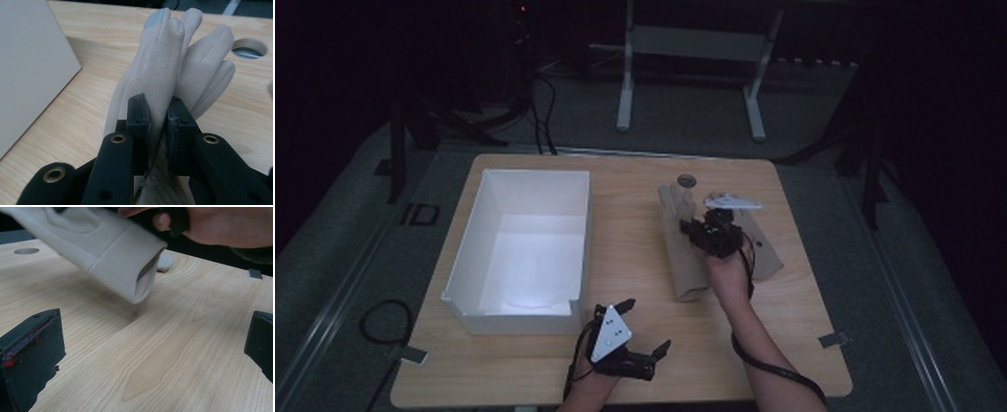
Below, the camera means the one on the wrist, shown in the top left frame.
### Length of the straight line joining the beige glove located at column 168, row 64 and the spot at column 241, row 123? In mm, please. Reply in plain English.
Around 161 millimeters.

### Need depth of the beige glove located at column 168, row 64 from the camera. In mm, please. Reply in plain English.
Roughly 94 millimeters.

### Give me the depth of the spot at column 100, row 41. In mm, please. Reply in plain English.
Looks like 355 millimeters.

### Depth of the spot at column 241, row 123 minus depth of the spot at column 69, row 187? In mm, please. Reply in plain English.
By about 158 millimeters.

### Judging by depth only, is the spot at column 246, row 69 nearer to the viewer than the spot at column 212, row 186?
no

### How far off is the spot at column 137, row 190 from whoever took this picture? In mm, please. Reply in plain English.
91 millimeters from the camera.

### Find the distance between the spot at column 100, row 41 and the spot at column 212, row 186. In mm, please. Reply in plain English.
Close to 344 millimeters.

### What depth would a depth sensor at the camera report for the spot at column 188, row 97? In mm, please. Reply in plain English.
I'd say 124 millimeters.

